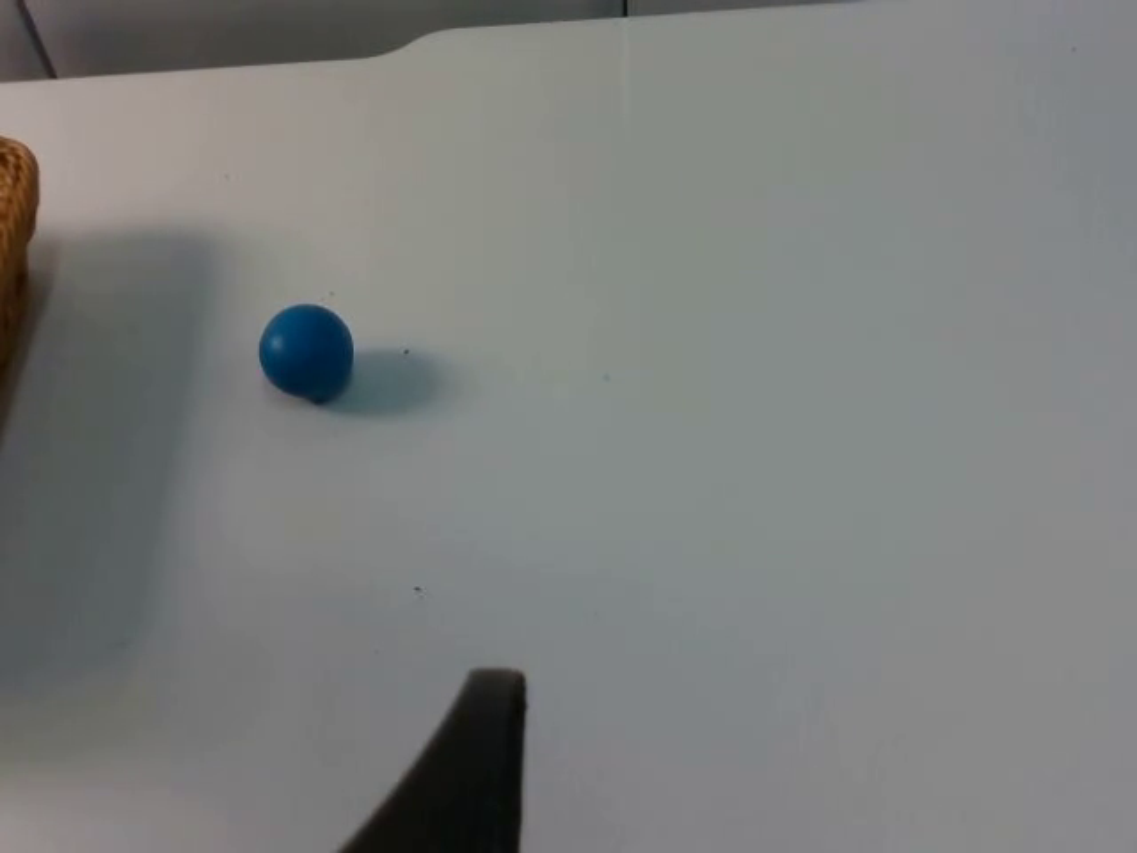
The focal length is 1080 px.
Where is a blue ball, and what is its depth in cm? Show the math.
Pixel: (306, 342)
Edges: (262, 336), (351, 366)
Apparent size = sqrt((351 - 262)**2 + (366 - 336)**2) = 94 px
Real size ~ 4.1 cm
Distance = focal length * real size / apparent size = 1080 * 4.1 / 94 = 47.1 cm
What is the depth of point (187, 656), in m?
0.430
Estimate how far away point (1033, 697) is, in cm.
40.9
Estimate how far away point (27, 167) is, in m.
0.528
